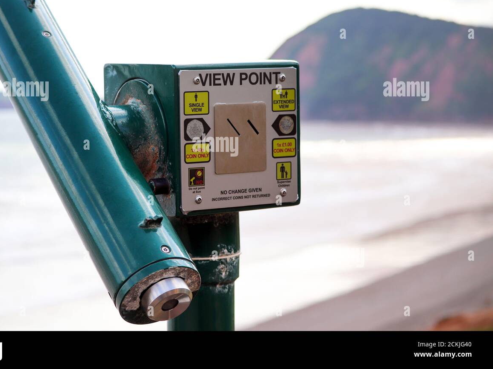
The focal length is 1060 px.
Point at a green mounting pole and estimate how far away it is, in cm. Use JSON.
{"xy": [212, 269], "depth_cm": 136.8}
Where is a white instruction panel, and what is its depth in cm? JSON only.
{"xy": [239, 138], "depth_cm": 132.0}
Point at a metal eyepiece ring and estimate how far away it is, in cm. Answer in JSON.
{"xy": [166, 299], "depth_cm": 108.8}
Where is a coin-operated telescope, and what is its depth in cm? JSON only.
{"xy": [150, 156], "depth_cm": 132.5}
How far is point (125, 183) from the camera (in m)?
1.16
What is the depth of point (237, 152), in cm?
132.5
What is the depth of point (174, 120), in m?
1.29
